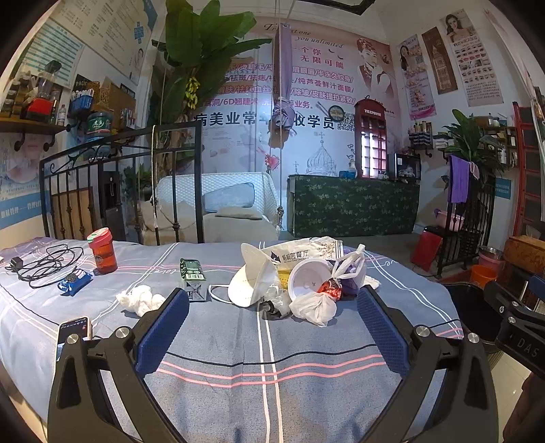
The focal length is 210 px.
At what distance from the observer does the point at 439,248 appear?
137.8 cm

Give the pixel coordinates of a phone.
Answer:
[73, 329]

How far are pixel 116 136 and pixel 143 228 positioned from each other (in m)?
0.844

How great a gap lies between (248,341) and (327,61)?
3.491 metres

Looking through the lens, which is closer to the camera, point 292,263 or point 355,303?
point 355,303

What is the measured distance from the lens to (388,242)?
222.6 cm

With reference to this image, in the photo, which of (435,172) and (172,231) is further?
(435,172)

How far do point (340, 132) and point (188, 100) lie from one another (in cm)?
201.8

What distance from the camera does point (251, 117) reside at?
2.430m

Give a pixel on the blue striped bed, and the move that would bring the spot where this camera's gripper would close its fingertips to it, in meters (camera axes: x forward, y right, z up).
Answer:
(238, 341), offset (0.127, -0.048, -0.119)

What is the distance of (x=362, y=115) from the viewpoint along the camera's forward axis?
248.3 centimetres

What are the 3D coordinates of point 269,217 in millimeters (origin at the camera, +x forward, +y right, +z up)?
(1837, -35, 102)

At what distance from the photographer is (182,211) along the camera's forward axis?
5.576ft

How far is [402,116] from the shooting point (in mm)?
2567

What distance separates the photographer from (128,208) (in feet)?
6.883

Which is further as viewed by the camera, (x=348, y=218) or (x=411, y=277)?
(x=348, y=218)

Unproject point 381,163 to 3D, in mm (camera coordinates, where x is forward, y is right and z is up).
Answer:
(2709, 1600, 987)

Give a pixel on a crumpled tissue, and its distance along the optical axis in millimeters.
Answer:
(140, 300), 278 millimeters

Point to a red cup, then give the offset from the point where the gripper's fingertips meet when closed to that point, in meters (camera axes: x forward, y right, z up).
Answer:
[102,250], offset (0.304, -0.473, -0.024)

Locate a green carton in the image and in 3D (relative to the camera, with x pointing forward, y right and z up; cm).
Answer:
(192, 273), at (36.3, -15.0, -8.1)

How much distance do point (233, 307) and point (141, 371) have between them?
0.309 meters

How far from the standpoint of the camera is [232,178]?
1.943m
